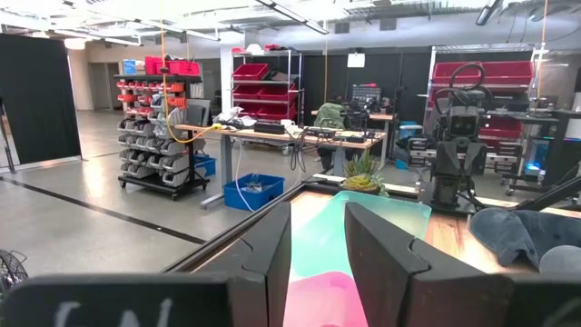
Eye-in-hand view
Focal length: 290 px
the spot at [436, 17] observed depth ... 400.3 cm
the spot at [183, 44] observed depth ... 512.8 cm
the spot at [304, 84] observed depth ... 442.6 cm
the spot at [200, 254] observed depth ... 47.7 cm
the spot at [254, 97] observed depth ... 428.5 cm
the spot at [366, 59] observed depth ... 402.9 cm
